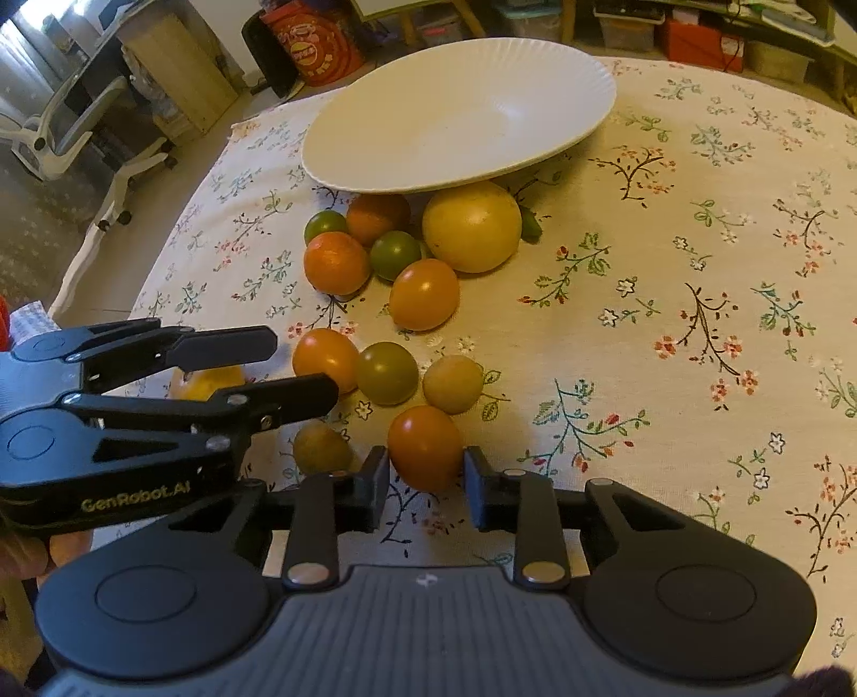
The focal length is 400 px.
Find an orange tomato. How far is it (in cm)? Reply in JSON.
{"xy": [426, 448], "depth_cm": 13.7}
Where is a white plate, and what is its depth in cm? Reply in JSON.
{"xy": [455, 108], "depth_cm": 25.7}
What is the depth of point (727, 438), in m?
0.128
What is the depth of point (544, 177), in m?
0.208
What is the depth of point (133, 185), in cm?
137.2
